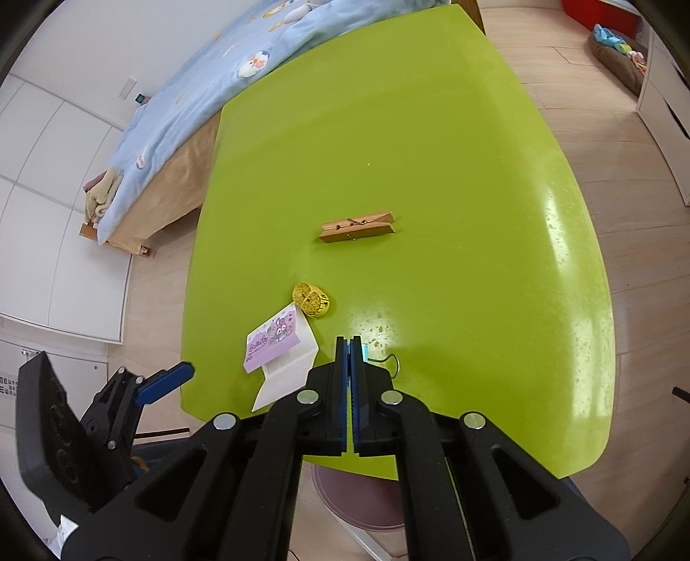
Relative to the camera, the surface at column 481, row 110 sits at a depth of 18 cm.
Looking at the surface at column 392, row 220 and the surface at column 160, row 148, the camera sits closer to the surface at column 392, row 220.
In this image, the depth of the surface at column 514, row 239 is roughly 15 cm.
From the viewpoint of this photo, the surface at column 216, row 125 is 51 cm away.
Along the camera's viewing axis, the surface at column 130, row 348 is 134 cm out.
